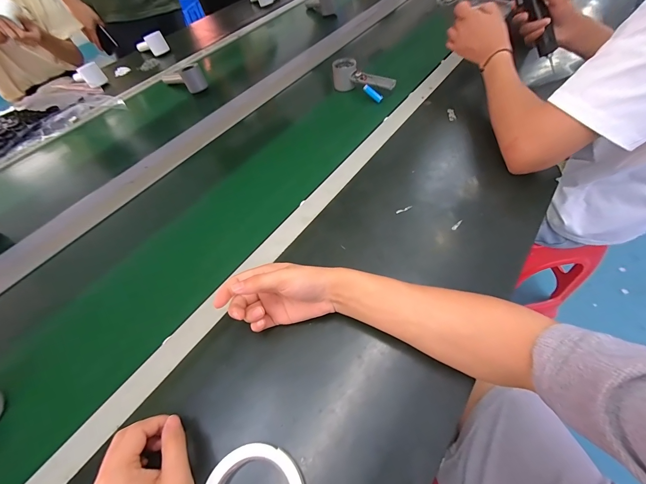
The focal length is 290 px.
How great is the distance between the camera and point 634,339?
99.0 centimetres

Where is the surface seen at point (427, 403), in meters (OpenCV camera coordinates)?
(0.117, 0.182, 0.328)

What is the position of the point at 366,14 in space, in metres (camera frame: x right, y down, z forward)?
(0.145, -0.765, 0.980)

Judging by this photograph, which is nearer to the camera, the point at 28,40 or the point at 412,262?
the point at 412,262

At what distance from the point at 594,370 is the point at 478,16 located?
0.65m

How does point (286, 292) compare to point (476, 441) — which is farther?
point (476, 441)

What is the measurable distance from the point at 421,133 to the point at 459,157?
0.10 metres

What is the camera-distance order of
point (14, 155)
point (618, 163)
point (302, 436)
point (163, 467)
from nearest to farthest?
1. point (163, 467)
2. point (302, 436)
3. point (618, 163)
4. point (14, 155)

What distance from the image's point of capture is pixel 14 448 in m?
0.36

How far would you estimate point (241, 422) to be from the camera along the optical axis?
330mm

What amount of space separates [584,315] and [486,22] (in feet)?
3.39

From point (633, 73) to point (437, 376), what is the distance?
46.6cm

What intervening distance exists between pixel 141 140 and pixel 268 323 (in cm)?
135.2

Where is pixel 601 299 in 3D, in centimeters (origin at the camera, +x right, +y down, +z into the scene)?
(99.5, 20.5, 104.4)

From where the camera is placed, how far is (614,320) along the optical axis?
1016mm

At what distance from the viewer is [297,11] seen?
1545 mm

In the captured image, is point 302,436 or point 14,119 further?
point 14,119

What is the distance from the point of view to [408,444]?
311 mm

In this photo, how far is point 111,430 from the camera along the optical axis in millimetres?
337

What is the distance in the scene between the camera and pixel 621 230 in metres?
0.60

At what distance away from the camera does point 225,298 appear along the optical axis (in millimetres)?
352

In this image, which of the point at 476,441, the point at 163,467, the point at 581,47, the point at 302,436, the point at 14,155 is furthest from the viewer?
the point at 14,155

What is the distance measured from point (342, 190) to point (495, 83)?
1.098 ft
